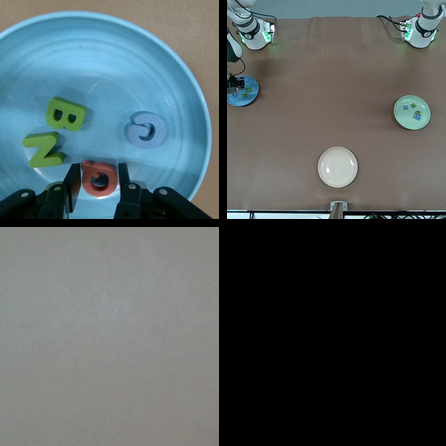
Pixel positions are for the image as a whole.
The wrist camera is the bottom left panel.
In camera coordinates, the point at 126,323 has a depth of 61.3cm.
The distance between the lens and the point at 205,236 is 58.1cm.
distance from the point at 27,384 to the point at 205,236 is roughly 31.8cm
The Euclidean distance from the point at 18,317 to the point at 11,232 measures 11.4cm.
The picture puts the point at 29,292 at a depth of 65.0cm.
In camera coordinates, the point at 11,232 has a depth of 65.5cm.
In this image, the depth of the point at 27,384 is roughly 65.3cm.
